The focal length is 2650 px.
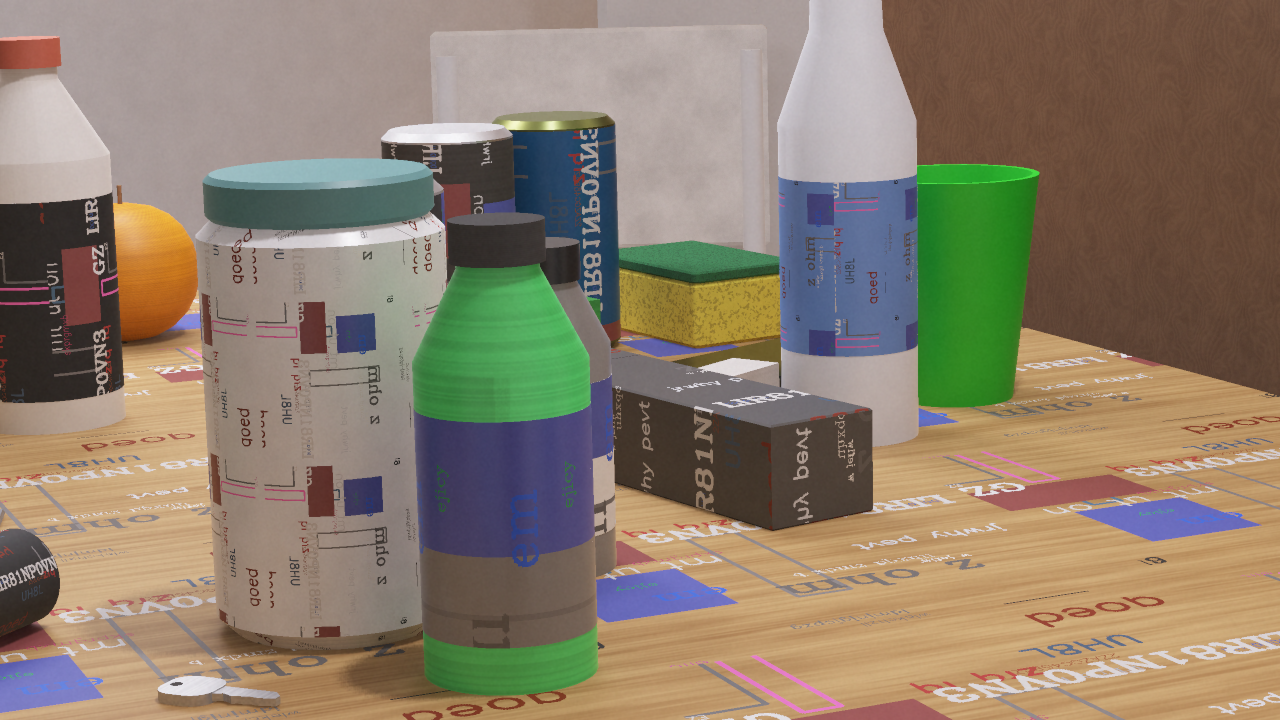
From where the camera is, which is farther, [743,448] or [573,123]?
[573,123]

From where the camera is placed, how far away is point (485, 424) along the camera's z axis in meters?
0.794

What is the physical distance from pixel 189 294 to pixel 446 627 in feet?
2.194

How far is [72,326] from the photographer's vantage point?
120.7 cm

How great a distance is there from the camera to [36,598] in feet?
2.894

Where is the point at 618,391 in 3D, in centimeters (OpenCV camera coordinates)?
(-0.9, 1.3, 107.4)

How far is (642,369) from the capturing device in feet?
3.644

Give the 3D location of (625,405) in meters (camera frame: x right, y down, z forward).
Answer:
(-0.006, 0.018, 1.071)

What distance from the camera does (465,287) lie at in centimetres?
80.2

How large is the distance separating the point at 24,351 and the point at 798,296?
0.355m

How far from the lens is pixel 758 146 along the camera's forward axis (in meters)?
3.298

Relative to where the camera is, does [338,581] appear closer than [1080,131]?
Yes

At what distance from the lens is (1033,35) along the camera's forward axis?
155.3cm

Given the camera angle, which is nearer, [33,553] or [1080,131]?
[33,553]

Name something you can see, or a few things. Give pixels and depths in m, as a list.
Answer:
- cup [971,280]: 1.202 m
- key [211,693]: 0.808 m

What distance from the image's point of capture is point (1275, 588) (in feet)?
2.971

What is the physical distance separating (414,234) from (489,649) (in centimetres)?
13.8

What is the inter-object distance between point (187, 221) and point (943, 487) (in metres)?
3.337
